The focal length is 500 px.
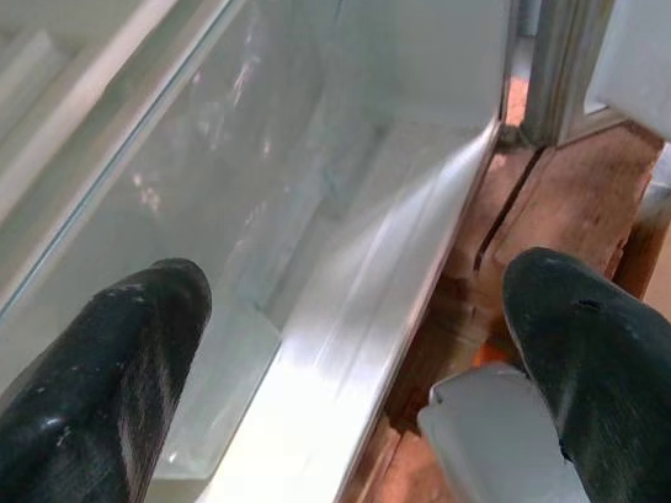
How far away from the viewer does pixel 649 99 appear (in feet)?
1.18

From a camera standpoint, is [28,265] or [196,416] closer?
[28,265]

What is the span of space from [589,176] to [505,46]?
15.4cm

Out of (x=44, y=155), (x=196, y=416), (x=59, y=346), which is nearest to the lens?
(x=59, y=346)

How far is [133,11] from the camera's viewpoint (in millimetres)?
158

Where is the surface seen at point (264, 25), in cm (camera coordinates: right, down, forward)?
(-3.4, -10.7, 23.7)

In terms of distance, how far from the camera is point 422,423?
0.31m

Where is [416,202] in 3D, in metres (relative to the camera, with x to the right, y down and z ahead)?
(0.065, -0.039, 0.402)

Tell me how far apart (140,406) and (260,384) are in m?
0.29

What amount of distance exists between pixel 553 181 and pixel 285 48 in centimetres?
29.4

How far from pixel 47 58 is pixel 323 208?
238mm

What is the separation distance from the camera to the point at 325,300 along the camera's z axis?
0.38 meters

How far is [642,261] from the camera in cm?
55.3

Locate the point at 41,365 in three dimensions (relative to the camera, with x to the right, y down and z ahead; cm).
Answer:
(-3.7, 1.4, 6.1)

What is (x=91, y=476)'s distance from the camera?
60 mm

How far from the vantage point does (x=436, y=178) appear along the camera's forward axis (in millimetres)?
409

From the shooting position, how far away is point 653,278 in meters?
0.53

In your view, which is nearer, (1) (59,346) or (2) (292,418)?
(1) (59,346)

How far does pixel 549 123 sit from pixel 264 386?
32.3 cm

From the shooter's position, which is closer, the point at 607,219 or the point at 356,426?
the point at 356,426

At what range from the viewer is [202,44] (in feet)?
0.64

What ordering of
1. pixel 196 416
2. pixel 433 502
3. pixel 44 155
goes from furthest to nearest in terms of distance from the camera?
1. pixel 433 502
2. pixel 196 416
3. pixel 44 155

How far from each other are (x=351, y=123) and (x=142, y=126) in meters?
0.21
